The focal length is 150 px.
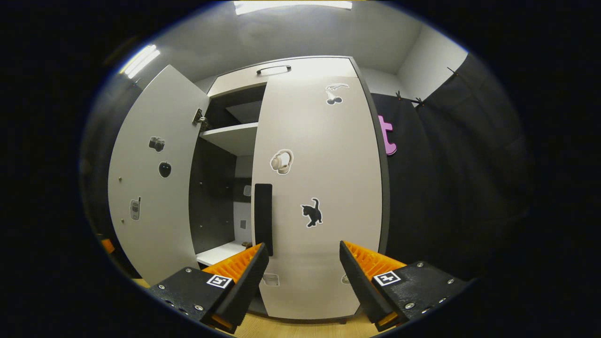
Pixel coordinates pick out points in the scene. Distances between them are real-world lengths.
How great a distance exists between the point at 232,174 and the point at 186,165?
0.972ft

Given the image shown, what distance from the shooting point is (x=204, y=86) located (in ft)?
3.752

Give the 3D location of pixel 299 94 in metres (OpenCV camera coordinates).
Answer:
(-0.005, -0.222, 0.326)

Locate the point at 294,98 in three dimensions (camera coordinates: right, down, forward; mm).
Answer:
(-17, -204, 324)

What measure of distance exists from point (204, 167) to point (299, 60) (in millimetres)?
535

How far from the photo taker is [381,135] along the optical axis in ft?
0.909

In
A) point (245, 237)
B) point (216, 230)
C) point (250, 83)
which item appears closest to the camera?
point (250, 83)

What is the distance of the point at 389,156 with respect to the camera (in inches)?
27.13

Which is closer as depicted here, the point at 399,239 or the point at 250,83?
the point at 250,83

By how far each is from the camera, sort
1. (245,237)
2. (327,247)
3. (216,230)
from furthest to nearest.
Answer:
(245,237), (216,230), (327,247)

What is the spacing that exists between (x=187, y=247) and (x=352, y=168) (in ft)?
1.710

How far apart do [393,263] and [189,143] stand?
51.6cm

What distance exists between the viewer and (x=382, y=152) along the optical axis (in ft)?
0.882

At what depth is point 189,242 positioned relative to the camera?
318 millimetres

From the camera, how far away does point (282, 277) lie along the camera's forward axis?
9.28 inches

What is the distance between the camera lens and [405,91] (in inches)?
45.91

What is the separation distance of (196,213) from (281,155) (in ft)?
1.216

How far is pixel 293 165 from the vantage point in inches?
11.18

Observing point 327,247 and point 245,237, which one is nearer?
point 327,247

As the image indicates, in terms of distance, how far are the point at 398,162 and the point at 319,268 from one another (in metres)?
0.700

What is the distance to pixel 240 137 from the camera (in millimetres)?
449

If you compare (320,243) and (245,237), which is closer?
(320,243)

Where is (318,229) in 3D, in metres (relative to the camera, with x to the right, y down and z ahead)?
(0.030, 0.116, 0.252)
